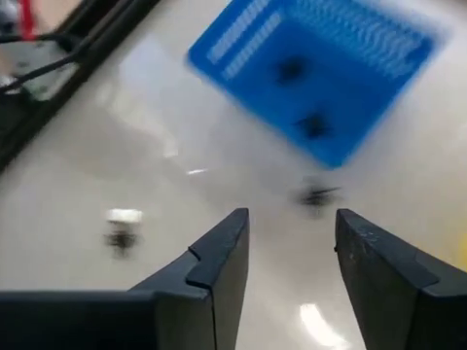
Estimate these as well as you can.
You point straight at the blue basket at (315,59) after moving 1.2 inches right and 2.1 inches up.
Projected onto the approach axis, the distance from the fingertips to the blue basket comes to 8.0 inches.
